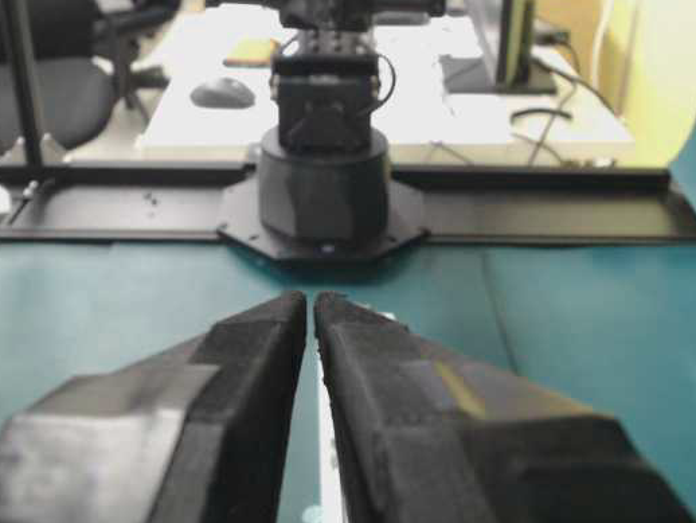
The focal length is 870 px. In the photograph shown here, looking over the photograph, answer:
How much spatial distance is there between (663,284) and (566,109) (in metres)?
0.505

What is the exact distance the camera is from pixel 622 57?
2384 mm

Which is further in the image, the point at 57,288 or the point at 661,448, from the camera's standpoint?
the point at 57,288

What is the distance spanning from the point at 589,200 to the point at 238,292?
0.359m

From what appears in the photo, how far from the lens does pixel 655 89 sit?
7.379 ft

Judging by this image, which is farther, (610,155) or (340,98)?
(610,155)

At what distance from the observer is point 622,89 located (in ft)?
7.860

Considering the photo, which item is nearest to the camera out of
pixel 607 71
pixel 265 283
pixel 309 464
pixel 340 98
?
pixel 309 464

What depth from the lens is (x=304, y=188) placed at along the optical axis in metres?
0.671

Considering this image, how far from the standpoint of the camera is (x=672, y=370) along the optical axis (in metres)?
0.613

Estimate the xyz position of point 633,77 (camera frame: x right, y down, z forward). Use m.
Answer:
(0.756, -0.487, 2.341)

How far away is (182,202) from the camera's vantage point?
0.824 metres

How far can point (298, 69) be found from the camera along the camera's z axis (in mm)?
608

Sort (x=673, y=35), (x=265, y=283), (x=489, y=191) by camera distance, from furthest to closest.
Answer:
(x=673, y=35), (x=489, y=191), (x=265, y=283)

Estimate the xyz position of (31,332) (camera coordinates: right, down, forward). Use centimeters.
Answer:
(-23.2, 5.2, 63.5)

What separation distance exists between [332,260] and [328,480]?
221mm

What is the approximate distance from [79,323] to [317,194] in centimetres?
20.3

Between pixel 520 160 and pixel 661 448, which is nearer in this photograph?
pixel 661 448

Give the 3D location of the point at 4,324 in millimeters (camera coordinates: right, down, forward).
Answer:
(-255, 47, 642)

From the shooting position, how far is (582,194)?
0.852m

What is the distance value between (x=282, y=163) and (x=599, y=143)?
54.6 centimetres

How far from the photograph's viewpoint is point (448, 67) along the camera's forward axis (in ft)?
4.256

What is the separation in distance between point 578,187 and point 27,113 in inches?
20.90
